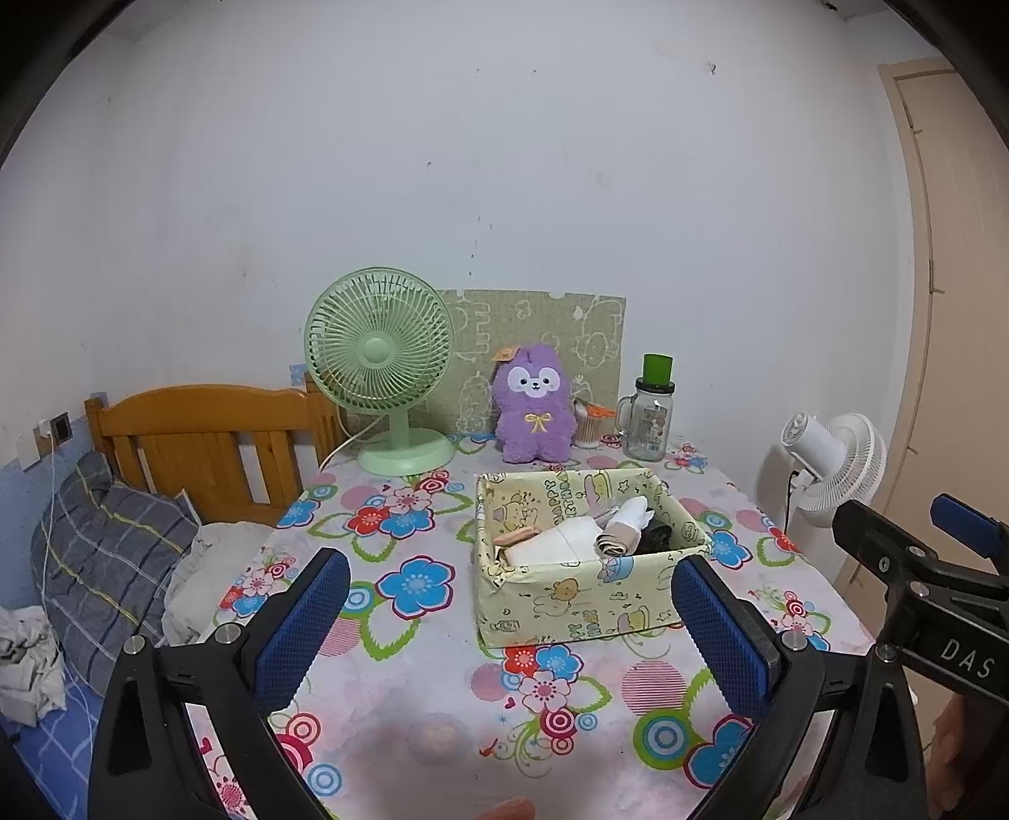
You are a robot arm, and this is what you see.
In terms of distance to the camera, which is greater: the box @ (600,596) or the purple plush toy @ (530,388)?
purple plush toy
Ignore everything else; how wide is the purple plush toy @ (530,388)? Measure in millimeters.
122
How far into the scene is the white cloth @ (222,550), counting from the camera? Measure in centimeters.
50.3
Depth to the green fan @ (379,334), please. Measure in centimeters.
47.9
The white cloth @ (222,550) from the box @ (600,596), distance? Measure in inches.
23.6
